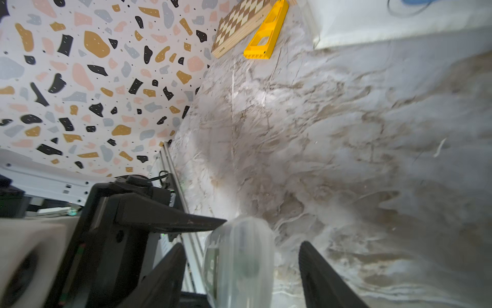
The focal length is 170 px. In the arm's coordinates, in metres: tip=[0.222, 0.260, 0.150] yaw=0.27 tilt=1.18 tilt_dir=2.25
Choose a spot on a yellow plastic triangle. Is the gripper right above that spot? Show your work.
Yellow plastic triangle: at (269, 30)
Where the gripper would land: (333, 259)
Gap right in the picture ≈ -0.020 m
Gap up in the picture ≈ 0.411 m
Picture right, in the arm's axes = (cos(yaw), sin(yaw)) = (cos(0.27), sin(0.27)) = (0.964, 0.267)
Picture up, in the arm's axes = (-sin(yaw), cos(yaw)) = (-0.267, 0.964)
Move = gap right × picture right + gap up × picture up = -0.020 × (0.964, 0.267) + 0.411 × (-0.267, 0.964) = (-0.129, 0.391) m
Target = tip + move = (0.222, 0.260) + (-0.129, 0.391) = (0.093, 0.651) m
Distance to move = √((-0.129)² + 0.391²) = 0.412 m
Lined up (within 0.02 m)? 0.412 ≥ 0.02, so no
